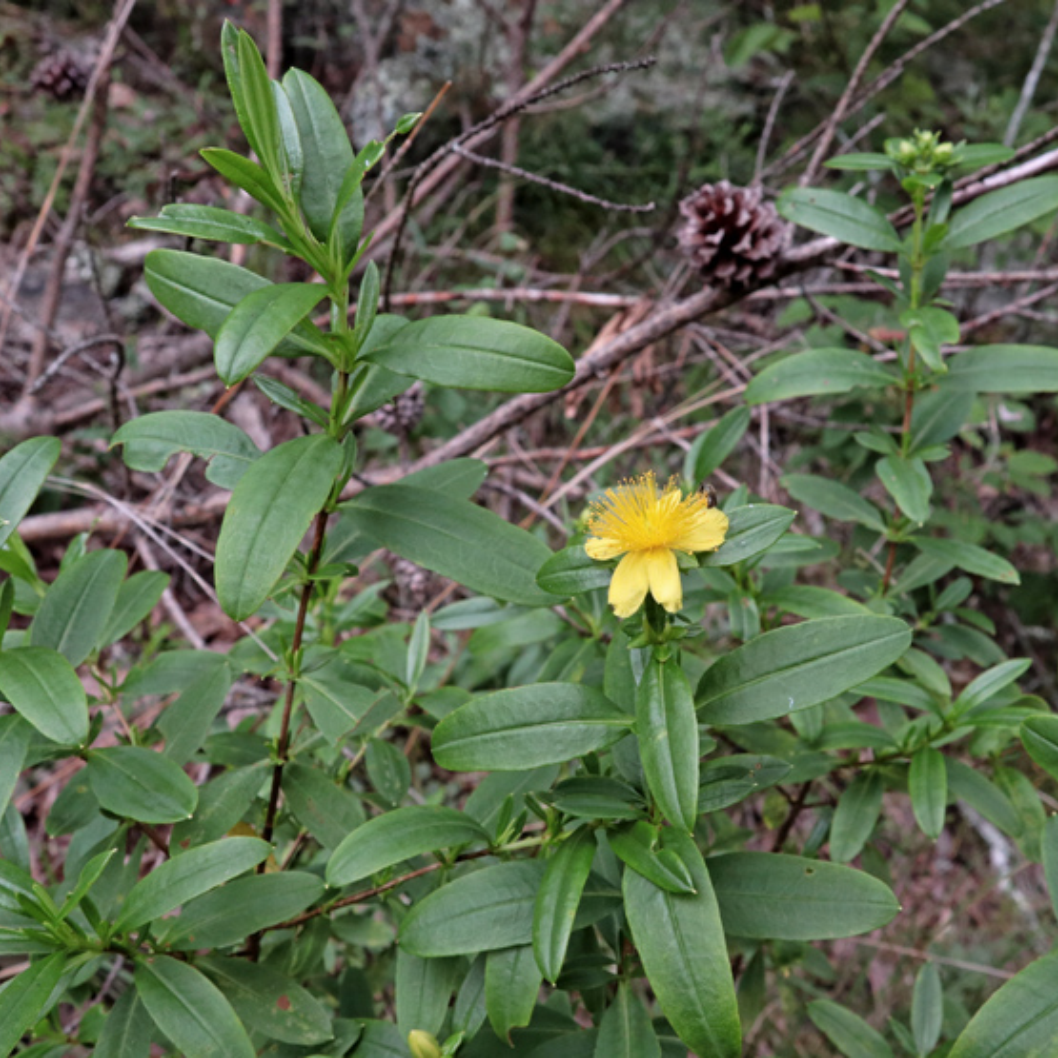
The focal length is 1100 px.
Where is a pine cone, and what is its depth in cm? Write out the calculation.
Pixel: (732, 235)
Edges: (683, 201), (776, 265)
Size in pixels = sqrt((776 - 683)**2 + (265 - 201)**2) = 113 px
Real size ~ 5.3 cm
Distance from the camera = focal length * real size / size in pixels = 1100 * 5.3 / 113 = 51.6 cm
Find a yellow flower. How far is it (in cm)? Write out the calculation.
Pixel: (651, 540)
Edges: (612, 610), (681, 488)
Size in pixels = sqrt((681 - 612)**2 + (610 - 488)**2) = 140 px
Real size ~ 3.5 cm
Distance from the camera = focal length * real size / size in pixels = 1100 * 3.5 / 140 = 27.5 cm
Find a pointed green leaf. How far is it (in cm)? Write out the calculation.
Pixel: (797, 668)
Edges: (696, 702), (908, 630)
Size in pixels = sqrt((908 - 696)**2 + (702 - 630)**2) = 224 px
Real size ~ 5.7 cm
Distance from the camera = focal length * real size / size in pixels = 1100 * 5.7 / 224 = 28.0 cm
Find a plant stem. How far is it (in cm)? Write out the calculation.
Pixel: (294, 673)
Edges: (260, 868), (321, 513)
Size in pixels = sqrt((321 - 260)**2 + (868 - 513)**2) = 360 px
Real size ~ 11.0 cm
Distance from the camera = focal length * real size / size in pixels = 1100 * 11.0 / 360 = 33.6 cm
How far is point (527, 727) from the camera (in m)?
0.28
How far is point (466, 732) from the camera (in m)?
0.28
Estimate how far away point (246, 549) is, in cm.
26.3
